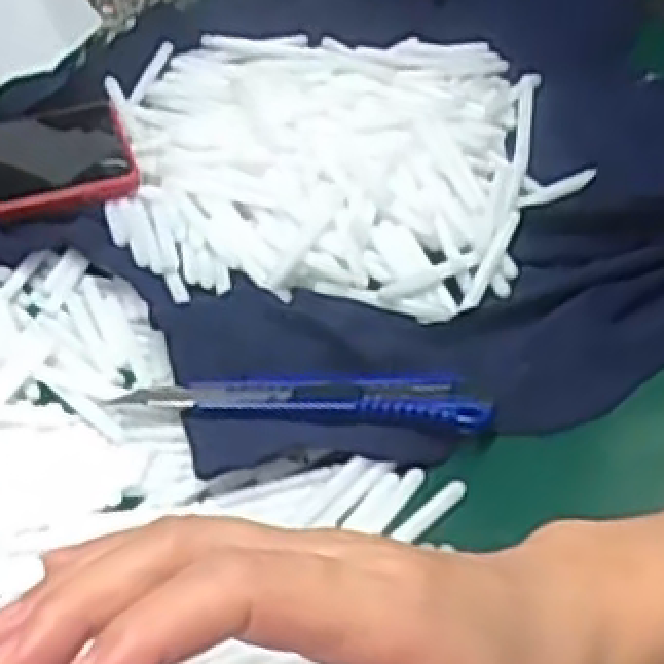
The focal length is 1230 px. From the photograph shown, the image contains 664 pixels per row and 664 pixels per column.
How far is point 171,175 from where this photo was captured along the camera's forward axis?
561 millimetres

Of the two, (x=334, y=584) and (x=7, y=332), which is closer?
(x=334, y=584)

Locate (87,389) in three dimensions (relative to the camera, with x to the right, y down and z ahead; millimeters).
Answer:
(-94, 22, 468)

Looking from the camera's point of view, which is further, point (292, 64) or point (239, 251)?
point (292, 64)

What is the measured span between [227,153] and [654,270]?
19.6 cm

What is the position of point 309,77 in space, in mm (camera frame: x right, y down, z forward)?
(-12, -129, 618)

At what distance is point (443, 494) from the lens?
17.19 inches

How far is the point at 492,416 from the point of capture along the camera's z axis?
1.506ft

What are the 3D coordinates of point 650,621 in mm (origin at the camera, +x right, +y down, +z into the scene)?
(78, 72, 318)

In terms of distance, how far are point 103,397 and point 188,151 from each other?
0.15 meters

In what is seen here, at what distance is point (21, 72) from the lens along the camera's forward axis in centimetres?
60.1

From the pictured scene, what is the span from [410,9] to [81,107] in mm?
185

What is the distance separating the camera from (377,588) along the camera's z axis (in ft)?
0.88

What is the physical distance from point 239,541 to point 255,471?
0.17m

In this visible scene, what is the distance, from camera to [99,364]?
1.583 feet

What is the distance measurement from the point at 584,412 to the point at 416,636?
21.9 centimetres

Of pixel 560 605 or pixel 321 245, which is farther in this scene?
pixel 321 245

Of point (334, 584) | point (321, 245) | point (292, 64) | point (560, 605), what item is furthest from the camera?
point (292, 64)

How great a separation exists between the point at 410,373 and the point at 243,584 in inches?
8.76

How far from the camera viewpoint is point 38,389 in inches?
18.51

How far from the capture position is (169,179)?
56.0 centimetres

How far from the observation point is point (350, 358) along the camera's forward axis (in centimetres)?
47.3

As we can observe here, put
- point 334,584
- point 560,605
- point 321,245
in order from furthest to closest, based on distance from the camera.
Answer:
point 321,245, point 560,605, point 334,584
